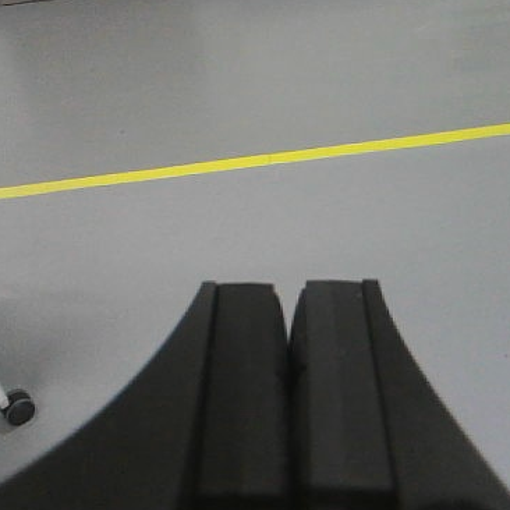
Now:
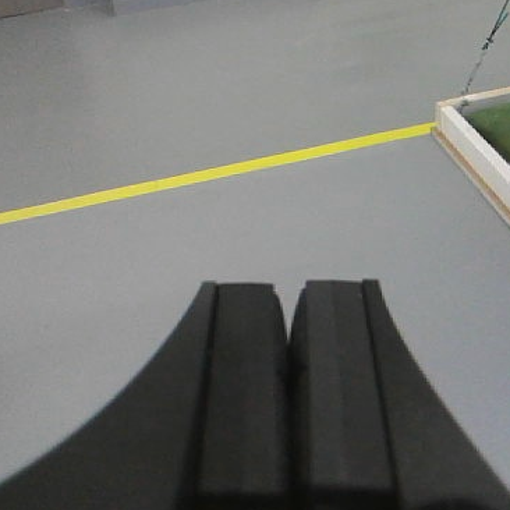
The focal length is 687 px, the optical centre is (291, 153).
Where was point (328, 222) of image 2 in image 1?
[439, 209]
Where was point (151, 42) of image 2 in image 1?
[269, 21]
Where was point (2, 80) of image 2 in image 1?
[128, 49]
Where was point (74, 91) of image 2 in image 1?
[195, 64]
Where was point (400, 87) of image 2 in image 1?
out of view
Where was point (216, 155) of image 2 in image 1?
[329, 134]
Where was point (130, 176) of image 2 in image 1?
[244, 148]
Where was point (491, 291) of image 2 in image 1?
out of view
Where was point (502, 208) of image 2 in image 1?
out of view
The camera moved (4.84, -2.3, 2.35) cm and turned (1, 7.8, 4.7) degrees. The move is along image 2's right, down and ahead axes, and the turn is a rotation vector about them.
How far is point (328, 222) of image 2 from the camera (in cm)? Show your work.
In image 1: (439, 209)
Lens distortion: small
Without the rotation = (439, 209) rotated by (-1, -7.8, -4.7) degrees = (348, 212)
Shift in x = 348 - 328 = 20 px
Pixels from centre = 348 - 291 = 57 px
Depth = (focal length * move right - pixels from centre * move ahead) / shift = (687 * 4.84 - 57 * 2.35) / 20 = (3325.08 - 133.95) / 20 = 3191.13 / 20 = 159.6 cm
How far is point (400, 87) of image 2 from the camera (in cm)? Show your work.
In image 1: out of view, so can't triangulate
Depth: about 211.5 cm
